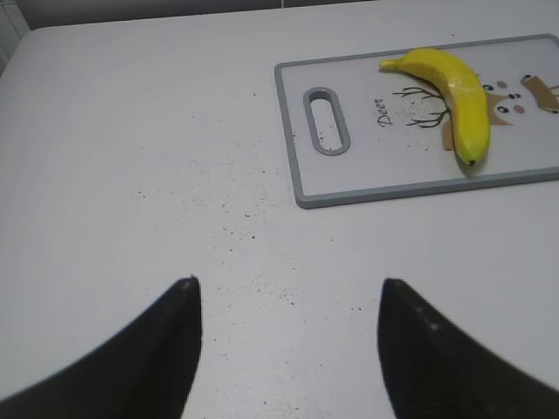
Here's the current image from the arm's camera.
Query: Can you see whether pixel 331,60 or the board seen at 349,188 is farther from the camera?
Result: pixel 331,60
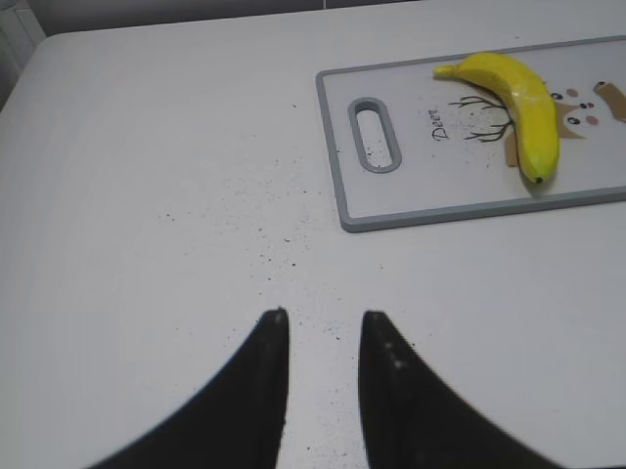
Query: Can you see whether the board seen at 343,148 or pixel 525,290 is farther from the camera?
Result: board seen at 343,148
